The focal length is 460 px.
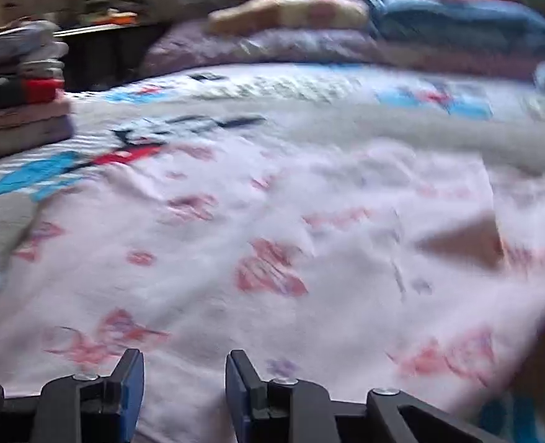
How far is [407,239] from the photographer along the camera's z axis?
0.254m

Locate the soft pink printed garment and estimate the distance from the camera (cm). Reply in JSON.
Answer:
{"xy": [283, 230], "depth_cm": 26.5}

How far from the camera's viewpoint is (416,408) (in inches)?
3.21

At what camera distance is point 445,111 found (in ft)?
2.008

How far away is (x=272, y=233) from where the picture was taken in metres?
0.263

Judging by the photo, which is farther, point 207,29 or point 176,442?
point 207,29

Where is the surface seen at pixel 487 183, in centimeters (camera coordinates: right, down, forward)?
(17.6, -3.2, 34.6)

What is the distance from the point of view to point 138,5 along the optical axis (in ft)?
6.138

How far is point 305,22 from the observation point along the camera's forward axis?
1.368 meters

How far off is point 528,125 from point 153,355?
580mm

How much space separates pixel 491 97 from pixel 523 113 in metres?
0.146

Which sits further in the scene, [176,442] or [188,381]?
[188,381]

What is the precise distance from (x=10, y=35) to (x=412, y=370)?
24.64 inches

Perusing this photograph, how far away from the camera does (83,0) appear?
2072 millimetres

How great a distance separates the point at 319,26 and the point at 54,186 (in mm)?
1183

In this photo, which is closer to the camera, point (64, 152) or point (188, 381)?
point (188, 381)

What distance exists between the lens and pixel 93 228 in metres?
0.265

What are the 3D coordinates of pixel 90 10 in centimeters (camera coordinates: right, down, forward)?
(-85.5, -107.4, 199.9)
